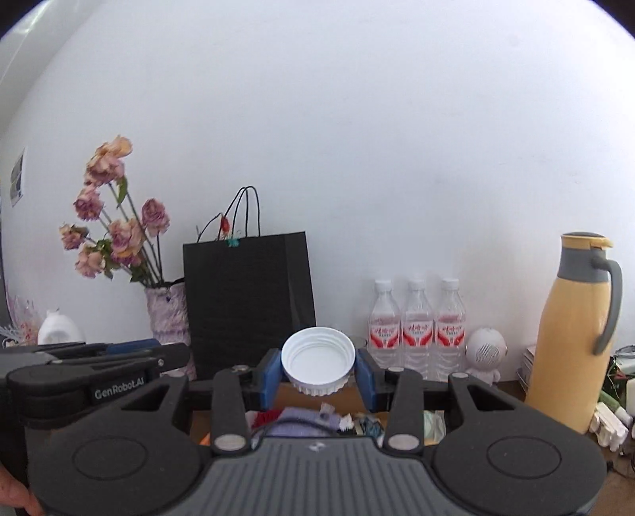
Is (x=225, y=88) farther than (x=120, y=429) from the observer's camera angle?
Yes

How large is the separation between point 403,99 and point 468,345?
496 mm

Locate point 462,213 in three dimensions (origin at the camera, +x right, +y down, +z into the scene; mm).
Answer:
(274, -137, 501)

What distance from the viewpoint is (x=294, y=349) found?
0.147 meters

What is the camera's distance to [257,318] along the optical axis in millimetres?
535

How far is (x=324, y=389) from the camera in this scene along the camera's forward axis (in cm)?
13.1

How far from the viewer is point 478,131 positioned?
45.7 cm

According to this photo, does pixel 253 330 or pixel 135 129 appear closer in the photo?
pixel 253 330

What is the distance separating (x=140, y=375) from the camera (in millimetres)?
125

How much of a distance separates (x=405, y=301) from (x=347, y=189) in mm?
243

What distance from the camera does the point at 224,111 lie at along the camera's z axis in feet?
1.950

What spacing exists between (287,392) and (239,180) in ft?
1.496

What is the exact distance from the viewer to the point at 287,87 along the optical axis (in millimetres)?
543

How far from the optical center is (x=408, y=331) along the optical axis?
51.8 cm

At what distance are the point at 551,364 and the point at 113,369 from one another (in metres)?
0.496

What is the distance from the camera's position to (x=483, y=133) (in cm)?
45.4

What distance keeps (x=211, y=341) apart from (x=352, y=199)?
40.7cm

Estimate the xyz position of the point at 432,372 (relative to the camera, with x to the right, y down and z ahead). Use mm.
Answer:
(219, 166, 524)

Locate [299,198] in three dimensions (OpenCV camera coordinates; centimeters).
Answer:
(-4.0, -17.9, 58.6)

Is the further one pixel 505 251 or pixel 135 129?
pixel 135 129

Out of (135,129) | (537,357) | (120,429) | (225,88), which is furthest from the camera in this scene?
(135,129)

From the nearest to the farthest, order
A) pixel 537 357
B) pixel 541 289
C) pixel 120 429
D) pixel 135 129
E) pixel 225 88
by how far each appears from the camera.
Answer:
1. pixel 120 429
2. pixel 537 357
3. pixel 541 289
4. pixel 225 88
5. pixel 135 129

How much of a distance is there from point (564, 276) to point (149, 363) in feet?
1.594
